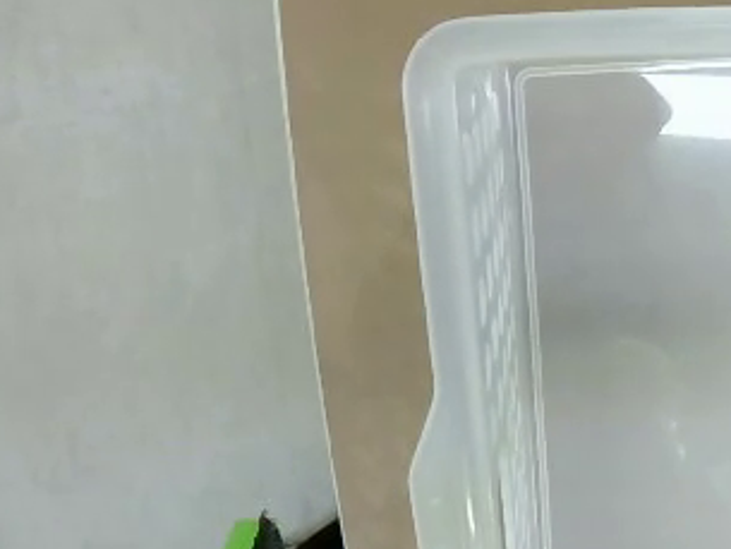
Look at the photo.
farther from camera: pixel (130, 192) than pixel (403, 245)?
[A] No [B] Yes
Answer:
[B] Yes
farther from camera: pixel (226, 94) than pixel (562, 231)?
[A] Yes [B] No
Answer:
[A] Yes
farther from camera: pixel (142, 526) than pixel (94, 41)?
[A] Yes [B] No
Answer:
[A] Yes
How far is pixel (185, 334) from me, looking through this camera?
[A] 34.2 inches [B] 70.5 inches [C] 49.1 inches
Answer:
[C] 49.1 inches
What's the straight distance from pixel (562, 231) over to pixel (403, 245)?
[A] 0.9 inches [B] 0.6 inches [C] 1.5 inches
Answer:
[C] 1.5 inches
